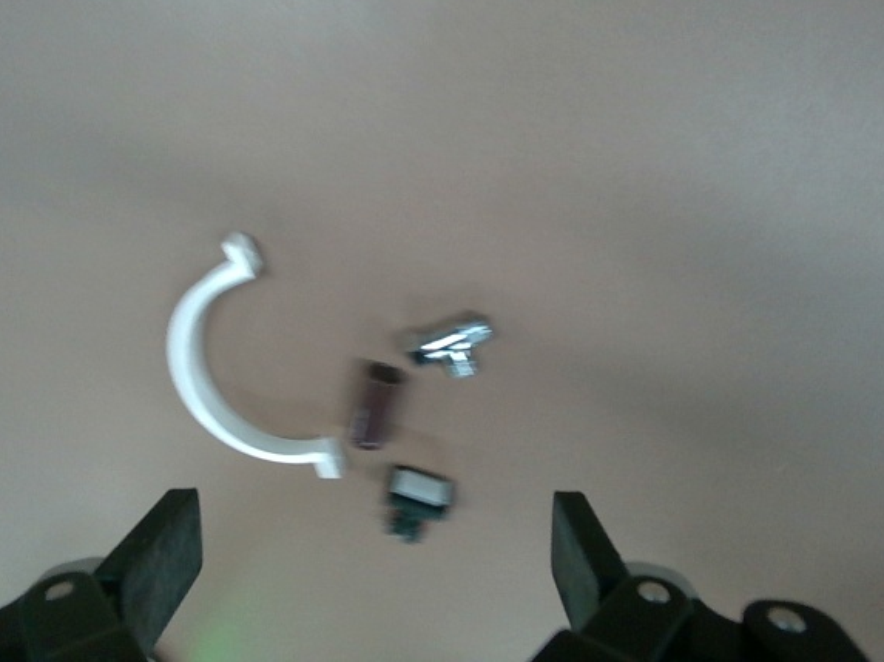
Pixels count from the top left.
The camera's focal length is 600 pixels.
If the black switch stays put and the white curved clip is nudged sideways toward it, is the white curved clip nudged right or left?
right
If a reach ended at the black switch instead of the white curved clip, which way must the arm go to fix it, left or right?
left
